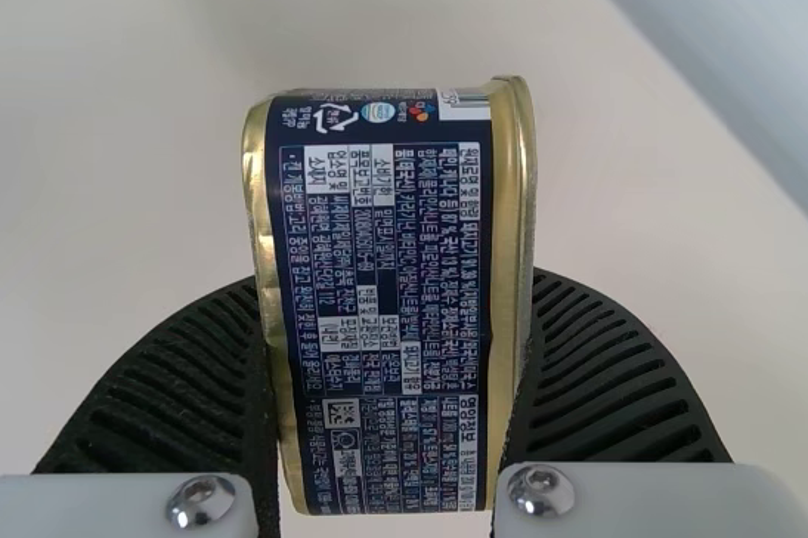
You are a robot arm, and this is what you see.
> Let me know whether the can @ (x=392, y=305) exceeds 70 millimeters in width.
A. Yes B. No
B
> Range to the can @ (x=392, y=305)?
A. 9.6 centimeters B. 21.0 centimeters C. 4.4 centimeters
A
